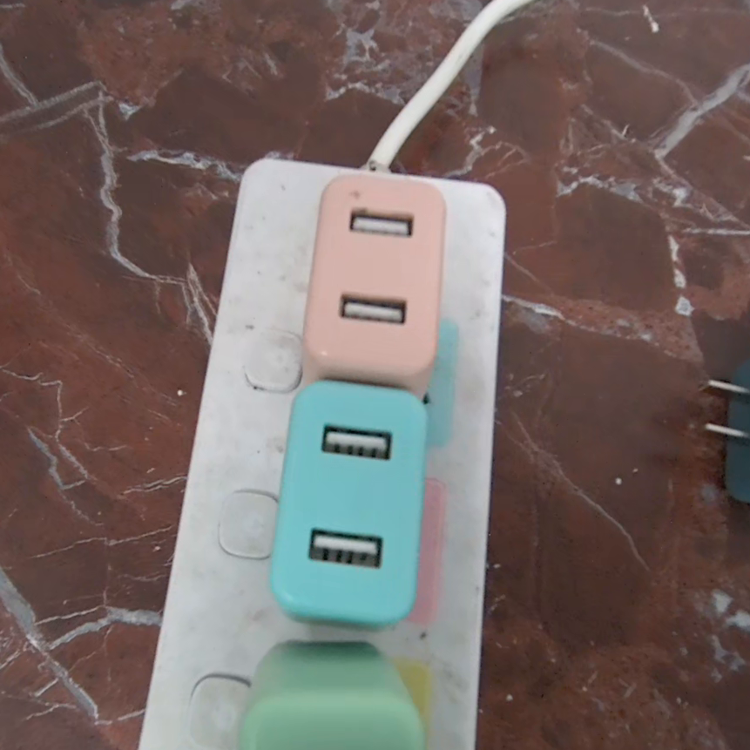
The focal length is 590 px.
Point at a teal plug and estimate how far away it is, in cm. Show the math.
Pixel: (351, 505)
Edges: (280, 495), (423, 513)
Apparent size = sqrt((423 - 280)**2 + (513 - 495)**2) = 144 px
Actual size ~ 2.5 cm
Depth = focal length * actual size / apparent size = 590 * 2.5 / 144 = 10.2 cm
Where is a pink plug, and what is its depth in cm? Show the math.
Pixel: (381, 279)
Edges: (367, 382), (383, 176)
Apparent size = sqrt((383 - 367)**2 + (382 - 176)**2) = 207 px
Actual size ~ 4.1 cm
Depth = focal length * actual size / apparent size = 590 * 4.1 / 207 = 11.7 cm
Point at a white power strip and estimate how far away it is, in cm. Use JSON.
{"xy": [233, 431], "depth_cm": 15.5}
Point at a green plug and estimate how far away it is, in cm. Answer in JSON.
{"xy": [325, 710], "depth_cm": 7.9}
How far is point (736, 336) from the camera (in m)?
0.193
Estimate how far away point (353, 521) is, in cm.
10.3
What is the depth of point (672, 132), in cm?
21.3
